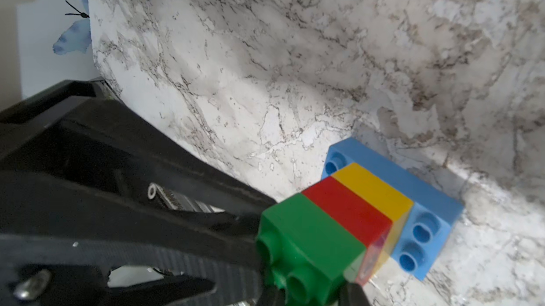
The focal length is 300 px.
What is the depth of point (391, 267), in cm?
16.2
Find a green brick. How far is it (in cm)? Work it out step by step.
Position in the image: (312, 253)
Endpoints: (259, 232), (336, 296)
Size in the image = sqrt((336 - 259)^2 + (296 - 232)^2) = 100 px
Real size: about 3.0 cm
Depth = focal length * real size / size in the image = 300 * 3.0 / 100 = 9.0 cm
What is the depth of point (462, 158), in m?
0.126
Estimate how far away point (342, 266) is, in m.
0.090
